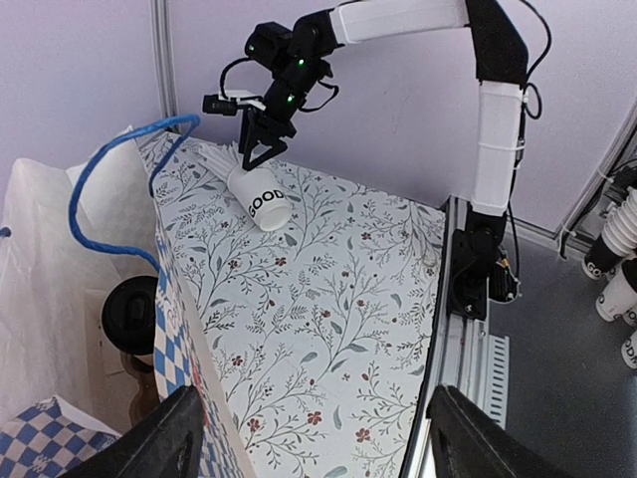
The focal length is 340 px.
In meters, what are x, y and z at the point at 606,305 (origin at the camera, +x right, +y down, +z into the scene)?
(0.591, 0.144, 0.503)

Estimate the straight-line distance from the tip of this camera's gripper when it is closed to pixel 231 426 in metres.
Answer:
0.315

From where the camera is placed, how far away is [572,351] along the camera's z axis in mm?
455

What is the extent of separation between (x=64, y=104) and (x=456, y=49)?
29.12 inches

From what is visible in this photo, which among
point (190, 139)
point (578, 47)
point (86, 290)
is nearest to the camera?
point (86, 290)

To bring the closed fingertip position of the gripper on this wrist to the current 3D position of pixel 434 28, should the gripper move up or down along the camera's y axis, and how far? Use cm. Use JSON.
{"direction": "up", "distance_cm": 30.0}

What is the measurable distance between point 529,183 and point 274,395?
2.107 feet

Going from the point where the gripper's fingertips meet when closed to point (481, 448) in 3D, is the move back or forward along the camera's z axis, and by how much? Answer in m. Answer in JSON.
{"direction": "back", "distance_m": 0.034}

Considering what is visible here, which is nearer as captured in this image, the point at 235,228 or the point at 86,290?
the point at 86,290

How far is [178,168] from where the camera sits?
0.681 metres

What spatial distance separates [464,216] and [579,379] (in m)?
0.405

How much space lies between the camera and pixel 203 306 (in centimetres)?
46.2

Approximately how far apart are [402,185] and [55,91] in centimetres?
75.2

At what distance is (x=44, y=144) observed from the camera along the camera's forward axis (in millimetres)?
481

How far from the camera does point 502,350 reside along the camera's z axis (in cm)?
45.4

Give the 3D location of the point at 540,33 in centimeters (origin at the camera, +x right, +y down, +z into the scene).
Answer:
(39.6, -35.3, 43.3)

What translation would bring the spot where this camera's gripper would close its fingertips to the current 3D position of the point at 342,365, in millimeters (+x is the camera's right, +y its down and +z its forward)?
(36, 121, 329)

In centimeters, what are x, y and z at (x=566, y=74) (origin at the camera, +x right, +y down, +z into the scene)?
(45.9, -29.3, 45.5)

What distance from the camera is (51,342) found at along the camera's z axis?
0.231 meters

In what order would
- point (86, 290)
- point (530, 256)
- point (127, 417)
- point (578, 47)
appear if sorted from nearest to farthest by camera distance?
1. point (127, 417)
2. point (86, 290)
3. point (578, 47)
4. point (530, 256)

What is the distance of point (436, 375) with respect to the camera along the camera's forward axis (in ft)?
1.384

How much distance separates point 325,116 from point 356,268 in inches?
13.59

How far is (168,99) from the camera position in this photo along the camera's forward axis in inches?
30.45

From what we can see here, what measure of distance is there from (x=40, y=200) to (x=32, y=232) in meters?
0.030

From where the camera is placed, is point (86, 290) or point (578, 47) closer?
point (86, 290)

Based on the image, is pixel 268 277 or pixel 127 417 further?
pixel 268 277

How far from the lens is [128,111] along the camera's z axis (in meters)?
0.674
